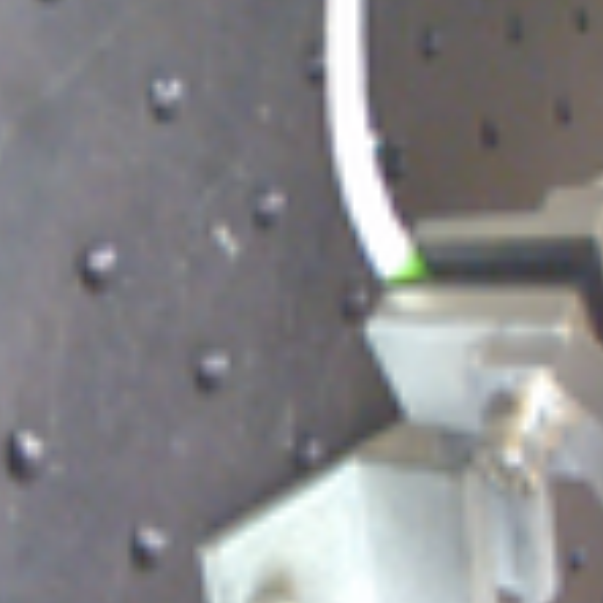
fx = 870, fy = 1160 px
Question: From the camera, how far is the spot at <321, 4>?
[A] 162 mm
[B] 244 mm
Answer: A

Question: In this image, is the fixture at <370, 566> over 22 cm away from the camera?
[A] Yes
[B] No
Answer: B

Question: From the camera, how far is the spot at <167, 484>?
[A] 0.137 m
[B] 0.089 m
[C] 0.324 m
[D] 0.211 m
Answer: A

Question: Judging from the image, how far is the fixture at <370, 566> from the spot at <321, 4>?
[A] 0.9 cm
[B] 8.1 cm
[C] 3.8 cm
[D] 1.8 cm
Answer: B

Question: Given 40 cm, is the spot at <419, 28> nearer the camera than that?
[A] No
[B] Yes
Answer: B

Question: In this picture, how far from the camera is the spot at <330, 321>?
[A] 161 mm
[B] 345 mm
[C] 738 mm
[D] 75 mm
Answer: A

